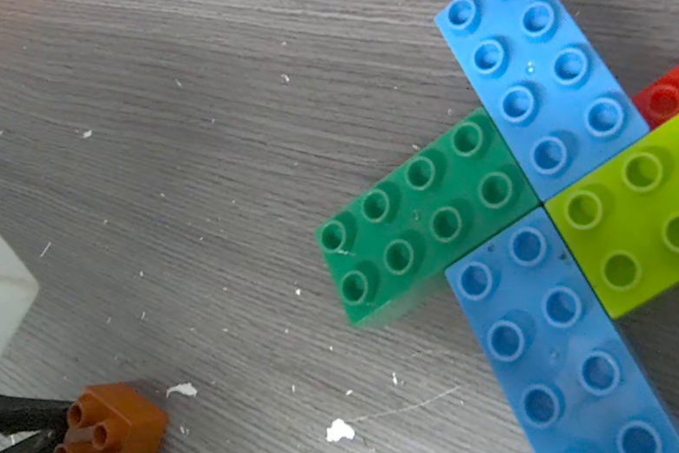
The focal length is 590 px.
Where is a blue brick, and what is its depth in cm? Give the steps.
Pixel: (597, 425)
Edges: (503, 391), (619, 332)
Apparent span = √((619 - 503)² + (391 - 332)²) = 130 px
Actual span ≈ 3.1 cm
Distance = focal length · actual span / apparent span = 590 · 3.1 / 130 = 14.1 cm
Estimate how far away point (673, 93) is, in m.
0.160
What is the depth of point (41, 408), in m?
0.227
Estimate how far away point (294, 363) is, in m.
0.220
